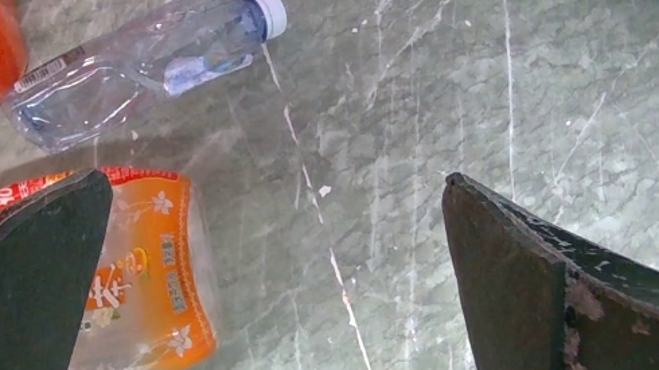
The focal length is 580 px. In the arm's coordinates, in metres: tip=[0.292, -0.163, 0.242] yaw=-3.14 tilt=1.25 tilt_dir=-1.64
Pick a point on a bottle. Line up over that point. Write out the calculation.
Bottle: at (194, 39)
Going straight down, the gripper lands at: (214, 256)
Error right in the picture ≈ -0.020 m
Error up in the picture ≈ 0.129 m
Picture right, in the arm's axes = (cos(yaw), sin(yaw)) = (cos(-3.14), sin(-3.14)) = (-1.000, -0.002)
Picture up, in the arm's axes = (-sin(yaw), cos(yaw)) = (0.002, -1.000)
Move = error right × picture right + error up × picture up = -0.020 × (-1.000, -0.002) + 0.129 × (0.002, -1.000) = (0.020, -0.129) m
Target = tip + move = (0.292, -0.163) + (0.020, -0.129) = (0.312, -0.292) m
Length of the move = √(0.020² + (-0.129)²) = 0.131 m
Already lined up (within 0.02 m)? 0.131 ≥ 0.02, so no
